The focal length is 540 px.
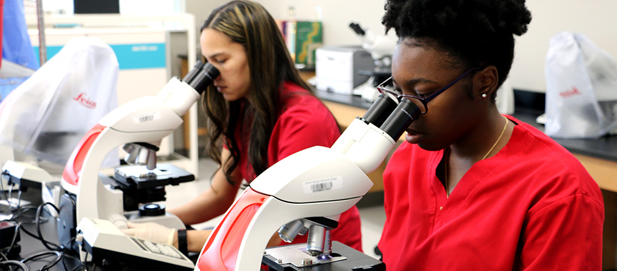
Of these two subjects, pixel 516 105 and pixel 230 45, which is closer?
pixel 230 45

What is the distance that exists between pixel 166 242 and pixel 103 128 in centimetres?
32

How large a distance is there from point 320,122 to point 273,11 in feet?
13.0

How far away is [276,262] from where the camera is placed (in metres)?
0.86

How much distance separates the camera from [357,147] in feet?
2.60

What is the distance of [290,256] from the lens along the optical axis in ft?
2.93

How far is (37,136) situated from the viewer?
1698 mm

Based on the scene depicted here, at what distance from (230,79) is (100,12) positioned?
2.68 m

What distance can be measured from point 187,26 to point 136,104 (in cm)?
276

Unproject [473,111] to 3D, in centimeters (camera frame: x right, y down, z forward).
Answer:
(29, -4, 94)

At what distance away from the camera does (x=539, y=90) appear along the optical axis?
2832 millimetres

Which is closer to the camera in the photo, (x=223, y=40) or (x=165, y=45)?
(x=223, y=40)

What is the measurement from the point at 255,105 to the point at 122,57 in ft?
8.52

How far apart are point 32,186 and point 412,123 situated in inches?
47.0

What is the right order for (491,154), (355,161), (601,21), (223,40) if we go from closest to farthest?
1. (355,161)
2. (491,154)
3. (223,40)
4. (601,21)

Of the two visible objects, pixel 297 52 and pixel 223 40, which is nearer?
pixel 223 40

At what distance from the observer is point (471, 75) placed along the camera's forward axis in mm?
902

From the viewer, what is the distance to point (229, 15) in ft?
4.89

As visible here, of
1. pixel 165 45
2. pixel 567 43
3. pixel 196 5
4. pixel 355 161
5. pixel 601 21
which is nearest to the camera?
pixel 355 161

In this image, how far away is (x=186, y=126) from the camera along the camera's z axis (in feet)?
14.7

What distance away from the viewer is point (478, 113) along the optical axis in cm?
95

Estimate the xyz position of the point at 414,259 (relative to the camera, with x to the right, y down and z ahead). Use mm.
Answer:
(206, 241, 1044)

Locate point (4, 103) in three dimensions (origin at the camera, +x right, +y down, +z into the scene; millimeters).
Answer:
(-966, -101, 1711)
